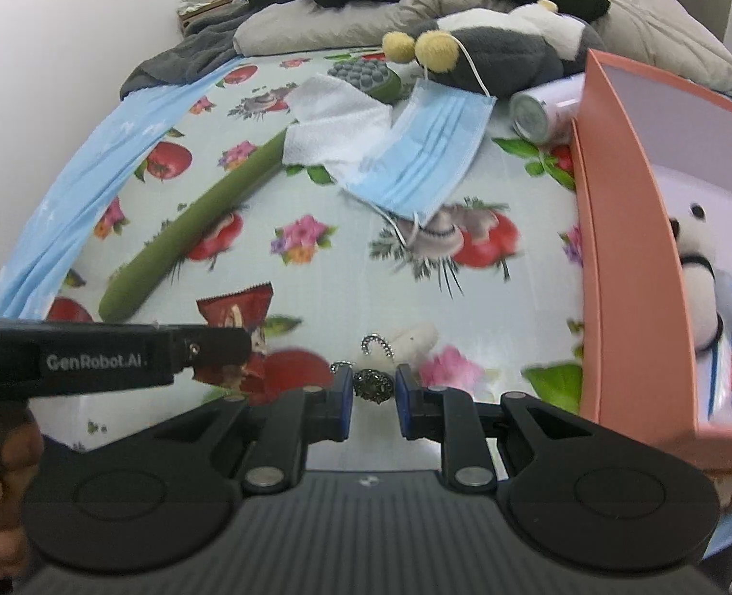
Question: How much distance lies between the spot at pixel (515, 456) and the spot at pixel (339, 277), point to point in cm? No need to be exact. Don't use digits.
Answer: Twenty-two centimetres

Question: Tell me how far into the scene the spot at pixel (170, 543) sits, measured from the camera. Report lengths in cm. No need to be exact. Don't use digits.
Answer: Four centimetres

Question: Which has the larger depth value, the spot at pixel (399, 61) or the spot at pixel (515, 456)?
Answer: The spot at pixel (399, 61)

Question: From the spot at pixel (259, 62), how far is the spot at pixel (399, 61) in cm? No need to be exact. Don't use digits.
Answer: Thirty-two centimetres

Question: Which is further into the scene, the spot at pixel (76, 313) or the spot at pixel (275, 486)?
Answer: The spot at pixel (76, 313)

Question: If I drew a straight line from the spot at pixel (76, 313) to the spot at pixel (170, 543), how long would it be in cm? No need to be exact. Don't use digits.
Answer: Thirty-five centimetres

Question: Tell me how far into the scene the spot at pixel (259, 62) sits, measured from the camera. Report lengths in cm. No need to be exact. Don't use digits.
Answer: Fifty-five centimetres

